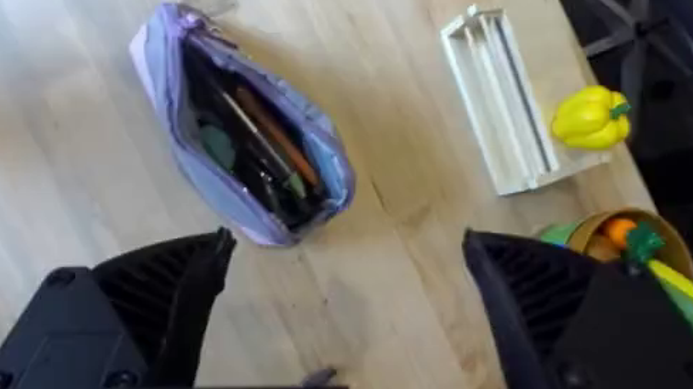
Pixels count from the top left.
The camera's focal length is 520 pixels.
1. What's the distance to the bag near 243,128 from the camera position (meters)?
0.423 m.
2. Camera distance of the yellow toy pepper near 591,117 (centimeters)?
47.0 cm.
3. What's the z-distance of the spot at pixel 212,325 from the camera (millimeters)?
435 mm.
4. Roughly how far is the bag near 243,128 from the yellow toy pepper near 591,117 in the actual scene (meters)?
0.308 m.
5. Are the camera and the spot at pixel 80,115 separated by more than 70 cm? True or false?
False.
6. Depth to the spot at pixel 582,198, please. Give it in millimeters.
588 mm.
